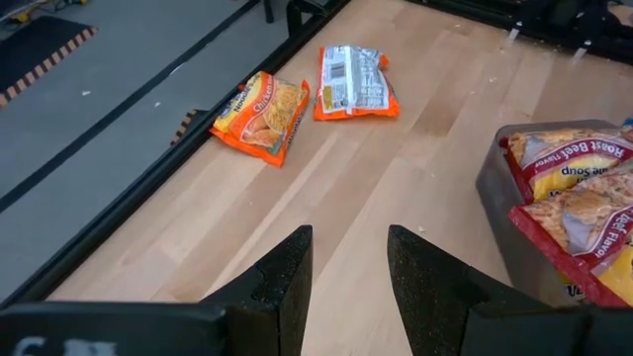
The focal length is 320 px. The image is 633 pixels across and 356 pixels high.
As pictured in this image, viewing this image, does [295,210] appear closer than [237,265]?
No

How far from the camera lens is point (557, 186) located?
0.982 ft

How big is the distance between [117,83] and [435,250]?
2.135 metres

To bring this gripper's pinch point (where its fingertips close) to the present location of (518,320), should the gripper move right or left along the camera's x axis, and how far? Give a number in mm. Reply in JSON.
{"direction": "right", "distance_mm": 18}

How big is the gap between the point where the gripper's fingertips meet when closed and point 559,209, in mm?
255

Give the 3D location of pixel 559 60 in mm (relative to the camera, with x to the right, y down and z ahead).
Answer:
(400, -201, 527)

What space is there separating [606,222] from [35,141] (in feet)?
6.981

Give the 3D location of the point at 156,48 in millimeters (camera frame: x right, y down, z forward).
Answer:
(-990, -804, 1932)

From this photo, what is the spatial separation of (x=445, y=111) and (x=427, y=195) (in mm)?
153

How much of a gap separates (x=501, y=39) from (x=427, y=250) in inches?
24.54

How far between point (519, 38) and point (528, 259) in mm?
438

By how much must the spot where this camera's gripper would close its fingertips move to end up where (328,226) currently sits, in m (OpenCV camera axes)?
(0.001, 0.036, 0.273)

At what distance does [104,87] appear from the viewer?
5.807 feet

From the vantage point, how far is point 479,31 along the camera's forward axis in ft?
1.889

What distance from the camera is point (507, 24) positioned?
56.8 centimetres

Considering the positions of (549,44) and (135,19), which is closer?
(549,44)

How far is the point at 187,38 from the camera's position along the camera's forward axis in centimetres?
197.4

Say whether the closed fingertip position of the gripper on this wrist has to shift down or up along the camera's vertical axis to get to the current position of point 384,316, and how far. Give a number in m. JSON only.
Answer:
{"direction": "down", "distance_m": 0.120}

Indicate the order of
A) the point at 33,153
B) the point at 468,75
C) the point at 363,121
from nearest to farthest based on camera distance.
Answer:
the point at 363,121
the point at 468,75
the point at 33,153

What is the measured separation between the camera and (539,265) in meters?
0.302

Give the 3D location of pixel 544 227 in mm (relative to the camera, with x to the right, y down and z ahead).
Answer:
(192, 40, 271)

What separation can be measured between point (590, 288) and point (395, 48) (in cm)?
44.5

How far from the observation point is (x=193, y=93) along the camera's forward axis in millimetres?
1715

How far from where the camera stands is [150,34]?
2011 mm

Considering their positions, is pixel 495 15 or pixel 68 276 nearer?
pixel 68 276

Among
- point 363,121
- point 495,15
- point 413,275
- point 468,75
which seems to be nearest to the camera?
point 413,275

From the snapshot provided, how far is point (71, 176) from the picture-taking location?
1462 millimetres
